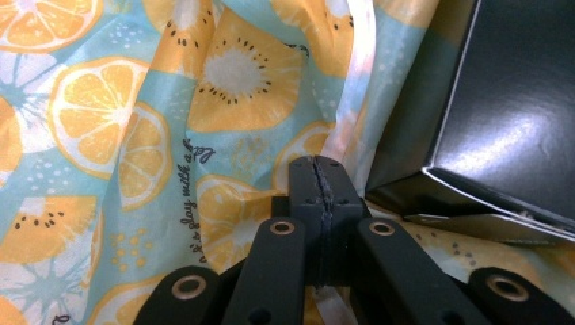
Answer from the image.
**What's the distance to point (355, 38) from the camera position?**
118 mm

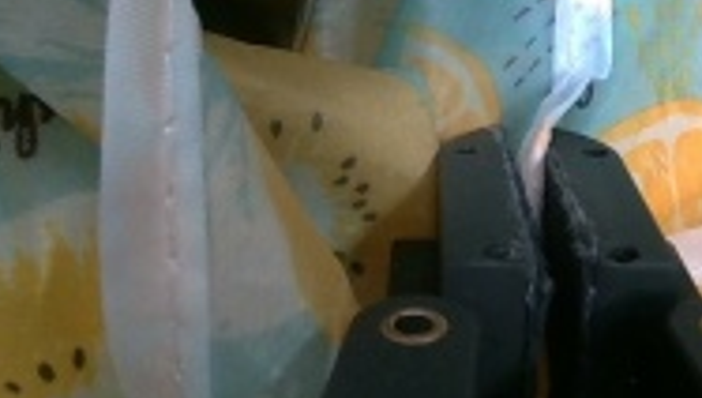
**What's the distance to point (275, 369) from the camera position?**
85 mm

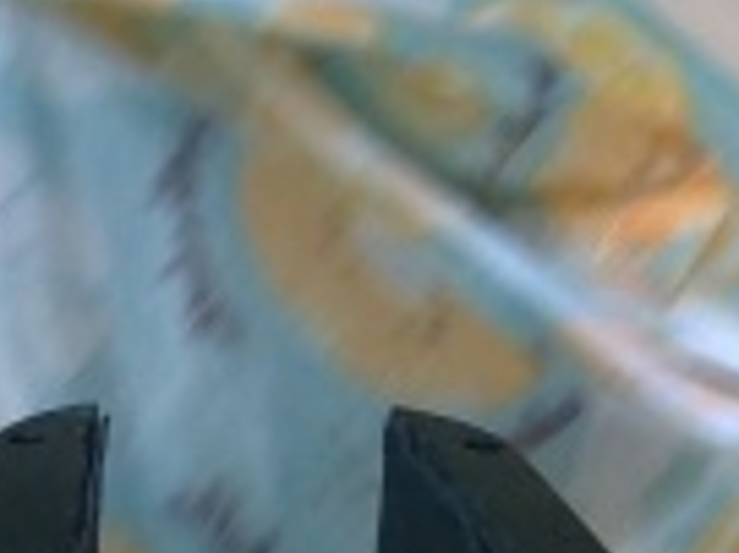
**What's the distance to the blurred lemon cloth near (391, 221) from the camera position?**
217 mm

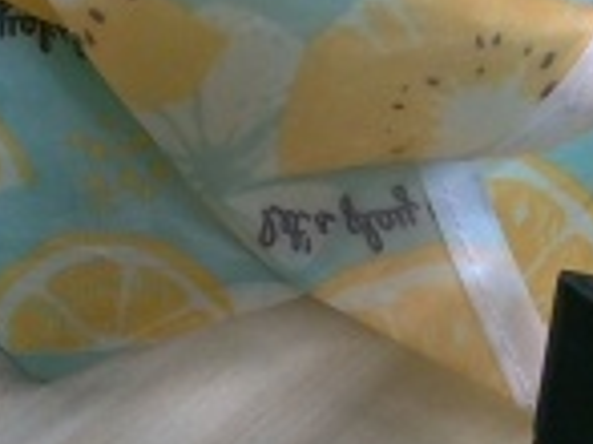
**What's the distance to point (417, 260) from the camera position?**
127 mm

